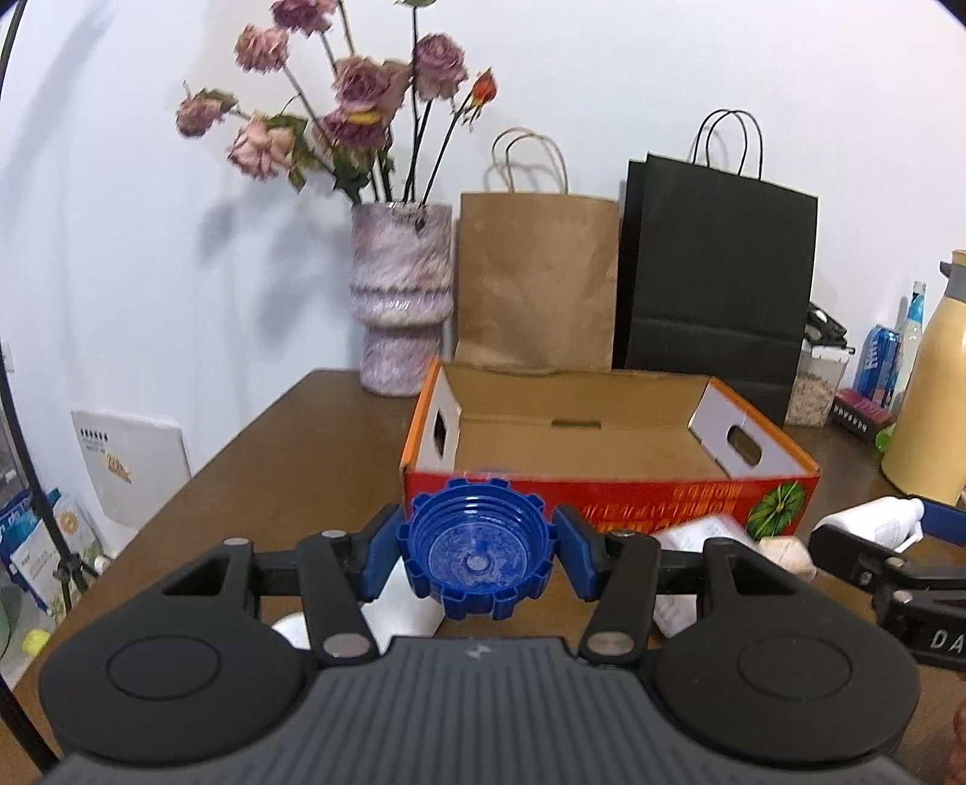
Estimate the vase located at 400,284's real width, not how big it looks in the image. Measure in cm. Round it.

About 13 cm

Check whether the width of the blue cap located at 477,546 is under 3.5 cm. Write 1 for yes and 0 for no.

0

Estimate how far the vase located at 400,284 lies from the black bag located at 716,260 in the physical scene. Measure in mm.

About 381 mm

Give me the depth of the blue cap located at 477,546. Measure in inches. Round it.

About 6 in

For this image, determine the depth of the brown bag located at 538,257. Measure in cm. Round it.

About 54 cm

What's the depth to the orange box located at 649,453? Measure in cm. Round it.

About 46 cm

